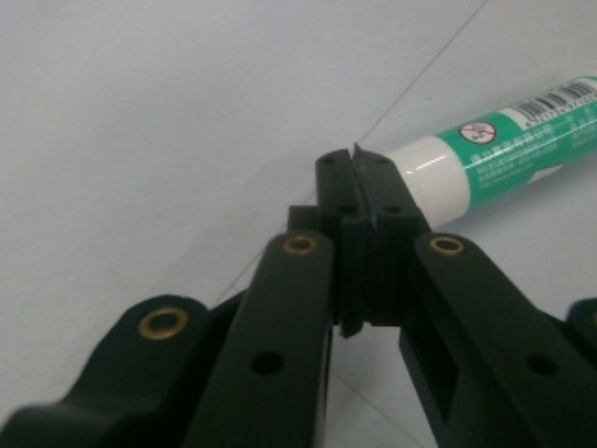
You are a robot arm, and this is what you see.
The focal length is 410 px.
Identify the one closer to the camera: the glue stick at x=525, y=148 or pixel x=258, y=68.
The closer one is the glue stick at x=525, y=148.
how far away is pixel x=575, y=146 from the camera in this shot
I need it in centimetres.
Roughly 11.4cm from the viewpoint.
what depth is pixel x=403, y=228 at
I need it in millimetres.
I'd say 82mm.
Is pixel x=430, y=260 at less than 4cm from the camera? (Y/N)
N
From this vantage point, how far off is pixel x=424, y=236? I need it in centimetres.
I'd say 8.0cm.
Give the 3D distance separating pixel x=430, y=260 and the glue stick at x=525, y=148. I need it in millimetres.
approx 61mm
